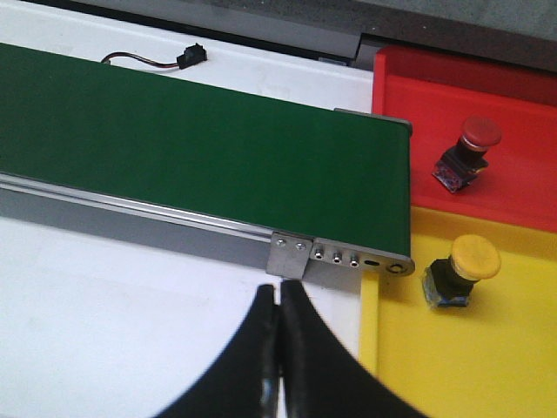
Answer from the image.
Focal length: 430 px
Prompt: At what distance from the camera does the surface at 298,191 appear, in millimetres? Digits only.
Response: 359

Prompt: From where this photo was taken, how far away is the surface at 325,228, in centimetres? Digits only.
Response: 34

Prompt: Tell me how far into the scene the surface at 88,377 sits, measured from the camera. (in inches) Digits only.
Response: 13

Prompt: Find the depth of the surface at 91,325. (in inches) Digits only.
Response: 14

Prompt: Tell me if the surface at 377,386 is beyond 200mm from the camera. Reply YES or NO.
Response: NO

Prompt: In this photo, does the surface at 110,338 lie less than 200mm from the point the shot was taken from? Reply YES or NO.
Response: NO

